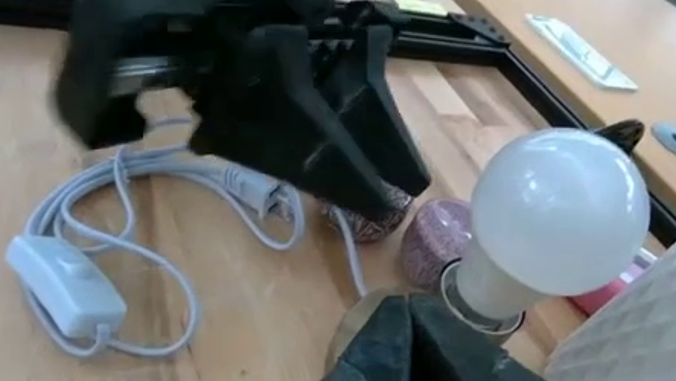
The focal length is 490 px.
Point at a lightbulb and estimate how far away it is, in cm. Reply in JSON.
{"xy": [561, 200], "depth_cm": 14.8}
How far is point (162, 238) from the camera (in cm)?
26.6
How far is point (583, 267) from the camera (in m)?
0.15
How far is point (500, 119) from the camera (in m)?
0.48
